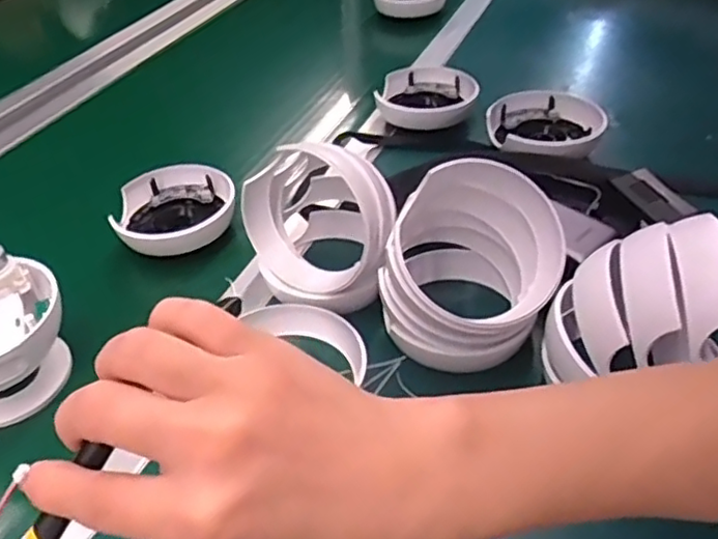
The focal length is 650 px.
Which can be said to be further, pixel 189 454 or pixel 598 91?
pixel 598 91

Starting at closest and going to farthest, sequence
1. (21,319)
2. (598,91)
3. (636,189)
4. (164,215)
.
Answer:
(21,319) → (636,189) → (164,215) → (598,91)

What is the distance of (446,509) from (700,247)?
249mm

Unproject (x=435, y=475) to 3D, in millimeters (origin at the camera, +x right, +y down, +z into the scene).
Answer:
(24, 64, 207)

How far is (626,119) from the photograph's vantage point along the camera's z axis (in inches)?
41.84

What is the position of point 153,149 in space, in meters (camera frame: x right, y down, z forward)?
(-0.334, -0.195, 1.044)

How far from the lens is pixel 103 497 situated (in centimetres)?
18.8

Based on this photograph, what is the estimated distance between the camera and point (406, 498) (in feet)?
0.664

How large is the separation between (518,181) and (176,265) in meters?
0.336

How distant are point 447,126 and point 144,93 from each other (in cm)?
51.5

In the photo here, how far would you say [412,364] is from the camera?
0.489m

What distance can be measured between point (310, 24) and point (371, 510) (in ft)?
4.992

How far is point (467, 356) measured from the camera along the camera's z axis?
1.549 feet

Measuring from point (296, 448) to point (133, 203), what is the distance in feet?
1.654

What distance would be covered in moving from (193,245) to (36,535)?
0.406 m

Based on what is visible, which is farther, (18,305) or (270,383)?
(18,305)

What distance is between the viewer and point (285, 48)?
150.0 cm

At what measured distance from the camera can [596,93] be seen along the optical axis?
3.939ft

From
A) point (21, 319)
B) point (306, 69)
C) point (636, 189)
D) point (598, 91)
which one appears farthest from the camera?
point (306, 69)

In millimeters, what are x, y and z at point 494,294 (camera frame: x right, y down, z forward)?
(111, 21, 545)

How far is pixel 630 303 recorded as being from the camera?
1.241 feet

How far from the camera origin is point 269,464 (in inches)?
7.28

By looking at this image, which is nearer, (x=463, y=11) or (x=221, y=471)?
(x=221, y=471)
